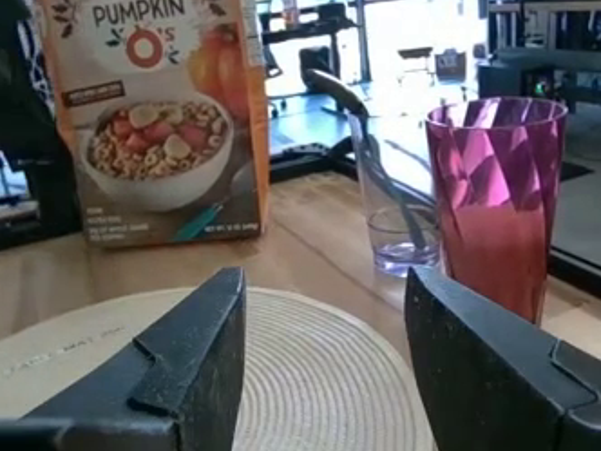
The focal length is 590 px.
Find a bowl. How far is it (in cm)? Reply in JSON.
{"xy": [154, 194], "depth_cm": 62.5}
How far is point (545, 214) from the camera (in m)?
0.380
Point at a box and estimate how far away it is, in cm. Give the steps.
Position in the image: (151, 40)
Edges: (61, 128), (263, 89)
Size in pixels = √((263 - 61)² + (128 - 89)²) = 206 px
Physical size ≈ 21.4 cm
Distance = focal length × physical size / size in pixels = 590 × 21.4 / 206 = 61.3 cm
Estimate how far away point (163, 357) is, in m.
0.071
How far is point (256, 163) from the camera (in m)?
0.614
